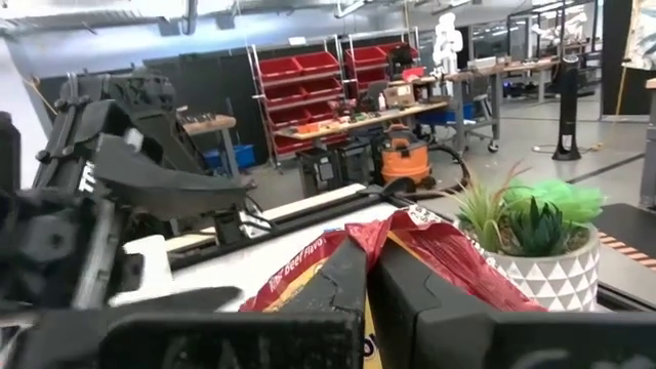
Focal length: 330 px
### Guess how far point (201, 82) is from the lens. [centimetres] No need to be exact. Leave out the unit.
419

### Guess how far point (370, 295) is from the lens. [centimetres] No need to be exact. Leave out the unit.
9

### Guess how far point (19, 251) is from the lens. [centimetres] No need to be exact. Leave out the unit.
15

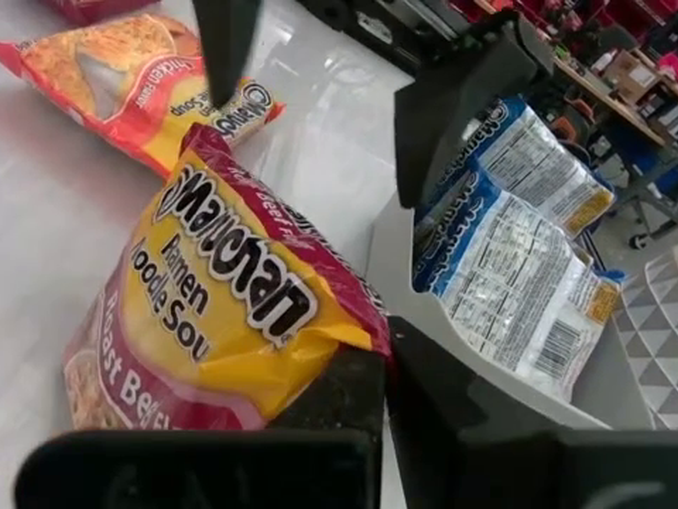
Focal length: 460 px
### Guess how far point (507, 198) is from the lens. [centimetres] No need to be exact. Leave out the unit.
26

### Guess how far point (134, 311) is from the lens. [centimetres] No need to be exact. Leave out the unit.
13

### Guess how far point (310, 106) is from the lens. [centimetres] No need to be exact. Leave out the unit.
41

